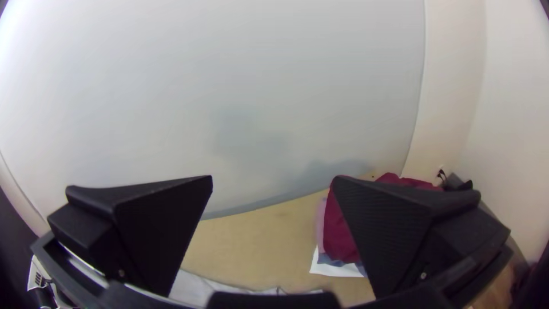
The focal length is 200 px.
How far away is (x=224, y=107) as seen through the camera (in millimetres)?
408

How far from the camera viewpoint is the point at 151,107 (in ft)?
1.170

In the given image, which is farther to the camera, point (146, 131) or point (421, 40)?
point (421, 40)

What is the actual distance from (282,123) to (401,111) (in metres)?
0.433

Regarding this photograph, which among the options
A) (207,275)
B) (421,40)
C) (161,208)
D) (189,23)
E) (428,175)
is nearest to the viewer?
(161,208)

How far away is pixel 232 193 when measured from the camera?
0.525m

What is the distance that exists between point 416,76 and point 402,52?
0.127 meters

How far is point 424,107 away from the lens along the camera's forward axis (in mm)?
604

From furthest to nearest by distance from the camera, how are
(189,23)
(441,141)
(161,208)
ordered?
(441,141), (189,23), (161,208)

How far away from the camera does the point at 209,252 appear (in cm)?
39.6

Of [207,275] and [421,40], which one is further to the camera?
[421,40]

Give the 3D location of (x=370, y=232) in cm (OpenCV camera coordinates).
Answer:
(4.0, 4.2, 6.8)

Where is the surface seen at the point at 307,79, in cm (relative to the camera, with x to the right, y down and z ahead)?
(7.5, -11.7, 43.3)

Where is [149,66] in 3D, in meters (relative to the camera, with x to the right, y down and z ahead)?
(-0.249, -0.128, 0.318)

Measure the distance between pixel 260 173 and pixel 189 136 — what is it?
0.211 metres

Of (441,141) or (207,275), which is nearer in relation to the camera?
(207,275)

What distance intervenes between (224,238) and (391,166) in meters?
0.689

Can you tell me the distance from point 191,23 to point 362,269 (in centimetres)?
55.4

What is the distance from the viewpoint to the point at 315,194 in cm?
51.3

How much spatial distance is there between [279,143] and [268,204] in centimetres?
22.3

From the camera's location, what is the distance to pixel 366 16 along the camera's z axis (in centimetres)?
38.8

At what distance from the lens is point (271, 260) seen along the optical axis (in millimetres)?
369

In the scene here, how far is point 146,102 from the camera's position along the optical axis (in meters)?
0.348
